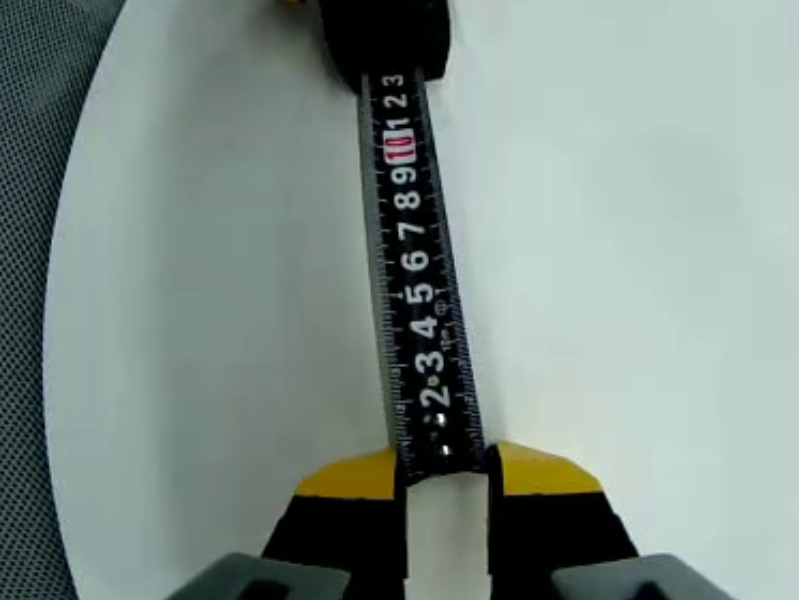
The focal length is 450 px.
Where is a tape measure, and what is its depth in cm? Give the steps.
Pixel: (425, 341)
Endpoints: (373, 281), (454, 268)
Size in pixels = sqrt((454 - 373)^2 + (281 - 268)^2) = 82 px
True size ≈ 2.3 cm
Depth = focal length * true size / size in pixels = 450 * 2.3 / 82 = 12.6 cm
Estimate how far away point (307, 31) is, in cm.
18.4
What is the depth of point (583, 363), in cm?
13.4
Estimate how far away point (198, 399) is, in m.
0.13
